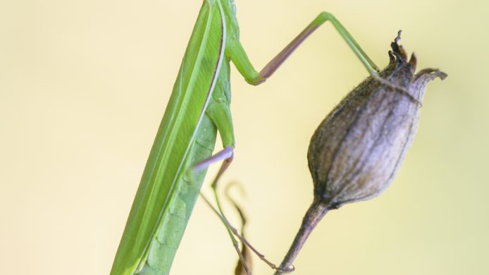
how far the poppy seed capsule at pixel column 368, row 132 from the green praying mantis at pixel column 212, row 78
a: 132 mm
b: 31 mm
c: 272 mm
d: 64 mm
b: 31 mm
Estimate the physical length of the poppy seed capsule at pixel column 368, row 132 from the picture. Use mm.
19 mm
Need to know the nearer one: the green praying mantis at pixel column 212, row 78 or the poppy seed capsule at pixel column 368, row 132.
a: the green praying mantis
b: the poppy seed capsule
b: the poppy seed capsule
